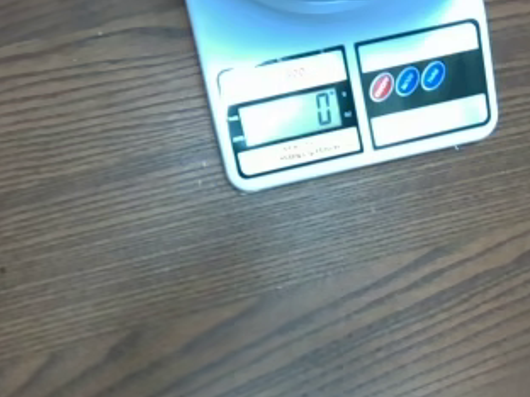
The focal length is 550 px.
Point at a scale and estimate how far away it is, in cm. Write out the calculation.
Pixel: (350, 85)
Edges: (206, 85), (485, 22)
Size in the image = sqrt((485 - 206)^2 + (85 - 22)^2) = 286 px
True size ≈ 15.1 cm
Distance = focal length * true size / size in the image = 550 * 15.1 / 286 = 29.0 cm
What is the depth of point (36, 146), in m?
0.295
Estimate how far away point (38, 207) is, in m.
0.298
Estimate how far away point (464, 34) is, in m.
0.292
